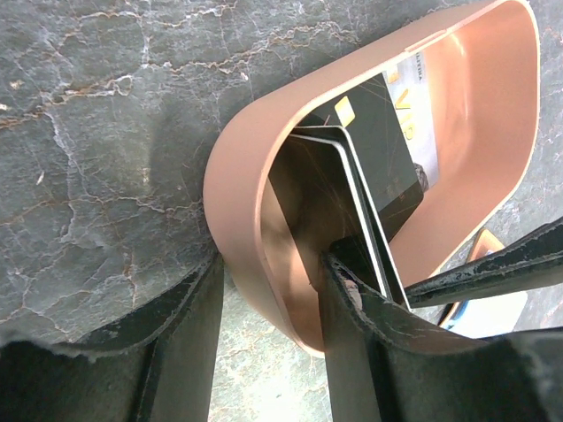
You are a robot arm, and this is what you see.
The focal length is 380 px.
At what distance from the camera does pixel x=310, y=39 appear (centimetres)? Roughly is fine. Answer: 16 centimetres.
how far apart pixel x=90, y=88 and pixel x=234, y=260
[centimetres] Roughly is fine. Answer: 7 centimetres.
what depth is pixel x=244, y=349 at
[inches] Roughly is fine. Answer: 7 inches.
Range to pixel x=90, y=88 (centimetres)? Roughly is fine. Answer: 11 centimetres.
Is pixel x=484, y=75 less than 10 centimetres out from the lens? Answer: No.
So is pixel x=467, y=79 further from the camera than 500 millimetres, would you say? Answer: No.
